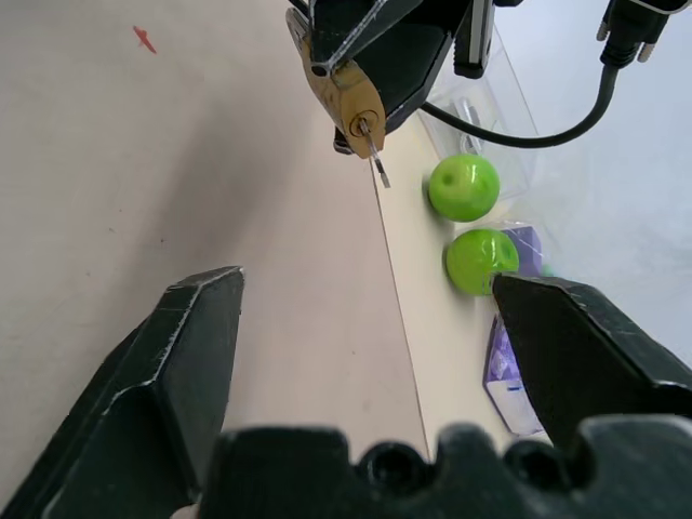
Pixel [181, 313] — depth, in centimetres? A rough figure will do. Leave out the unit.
7
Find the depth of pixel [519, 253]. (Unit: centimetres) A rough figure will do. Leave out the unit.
50
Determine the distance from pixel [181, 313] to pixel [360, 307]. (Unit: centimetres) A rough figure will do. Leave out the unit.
26
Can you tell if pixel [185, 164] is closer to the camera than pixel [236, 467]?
No.
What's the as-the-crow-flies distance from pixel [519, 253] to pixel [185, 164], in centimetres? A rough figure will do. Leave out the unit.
40
